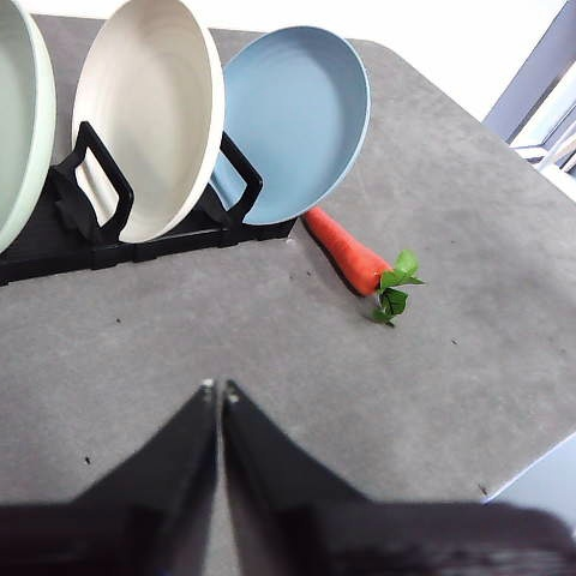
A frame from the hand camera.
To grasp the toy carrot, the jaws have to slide right.
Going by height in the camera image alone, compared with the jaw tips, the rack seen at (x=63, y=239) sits higher.
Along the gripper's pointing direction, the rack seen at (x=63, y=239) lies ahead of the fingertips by 34.2 centimeters.
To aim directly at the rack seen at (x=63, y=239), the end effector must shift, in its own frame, down.
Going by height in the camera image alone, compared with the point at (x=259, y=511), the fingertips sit higher.
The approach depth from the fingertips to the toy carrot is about 40.8 centimeters.
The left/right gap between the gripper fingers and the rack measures 13.6 centimeters to the left.
